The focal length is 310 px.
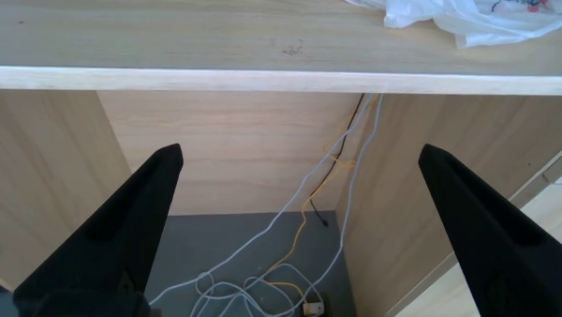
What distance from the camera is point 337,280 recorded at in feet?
3.600

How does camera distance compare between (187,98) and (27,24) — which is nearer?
(27,24)

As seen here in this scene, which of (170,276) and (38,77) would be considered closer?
(38,77)

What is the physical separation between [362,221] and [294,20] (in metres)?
0.787

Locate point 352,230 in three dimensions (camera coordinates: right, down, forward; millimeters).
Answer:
(247, 251, 1066)

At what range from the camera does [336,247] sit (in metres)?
1.173

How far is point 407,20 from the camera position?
297mm

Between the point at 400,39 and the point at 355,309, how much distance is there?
0.991 metres

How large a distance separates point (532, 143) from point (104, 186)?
0.935 m

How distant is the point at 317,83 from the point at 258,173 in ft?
2.781

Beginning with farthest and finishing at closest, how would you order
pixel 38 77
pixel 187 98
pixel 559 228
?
pixel 187 98, pixel 559 228, pixel 38 77

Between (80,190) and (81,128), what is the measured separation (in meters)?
0.151

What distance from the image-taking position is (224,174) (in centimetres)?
108.0

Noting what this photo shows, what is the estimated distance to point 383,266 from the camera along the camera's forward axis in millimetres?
837

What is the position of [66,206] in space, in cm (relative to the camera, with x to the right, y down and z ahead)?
(-48.2, 10.8, 68.1)

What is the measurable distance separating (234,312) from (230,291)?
7.1cm

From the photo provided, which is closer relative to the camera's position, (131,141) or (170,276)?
(131,141)

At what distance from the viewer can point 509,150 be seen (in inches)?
17.58

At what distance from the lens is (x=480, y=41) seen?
0.272 metres

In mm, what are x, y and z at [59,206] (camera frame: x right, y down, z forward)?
(-480, 105, 659)

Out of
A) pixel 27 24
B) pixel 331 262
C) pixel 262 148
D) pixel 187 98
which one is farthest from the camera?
pixel 331 262

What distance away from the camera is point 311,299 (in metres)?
1.053

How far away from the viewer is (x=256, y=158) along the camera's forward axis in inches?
40.71
